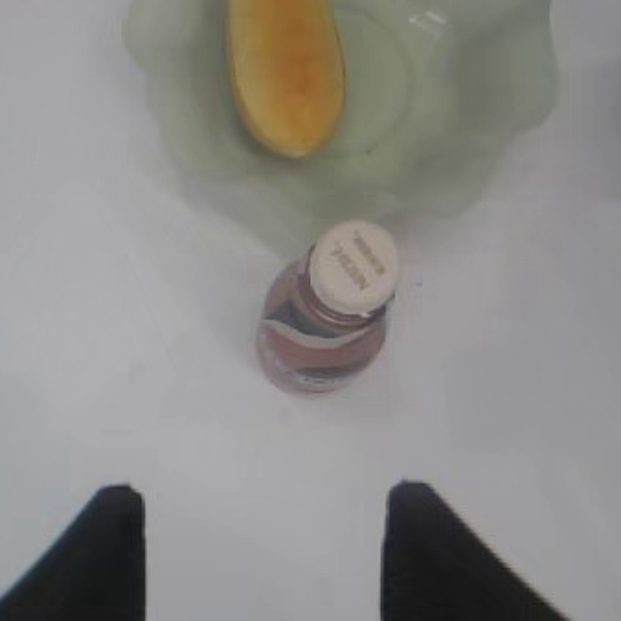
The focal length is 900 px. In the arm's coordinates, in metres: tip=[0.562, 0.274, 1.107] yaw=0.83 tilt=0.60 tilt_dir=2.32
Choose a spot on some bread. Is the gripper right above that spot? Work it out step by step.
Bread: at (280, 24)
Spot straight below the gripper: (214, 526)
Error right in the image ≈ 0.026 m
Error up in the image ≈ 0.242 m
Image right, in the arm's axes = (cos(yaw), sin(yaw)) = (cos(0.83), sin(0.83)) = (0.675, 0.738)
Image up, in the arm's axes = (-sin(yaw), cos(yaw)) = (-0.738, 0.675)
Move = error right × image right + error up × image up = 0.026 × (0.675, 0.738) + 0.242 × (-0.738, 0.675) = (-0.161, 0.183) m
Target = tip + move = (0.562, 0.274) + (-0.161, 0.183) = (0.401, 0.457) m
Distance to move = √((-0.161)² + 0.183²) = 0.244 m
Lined up (within 0.02 m)? 0.244 ≥ 0.02, so no
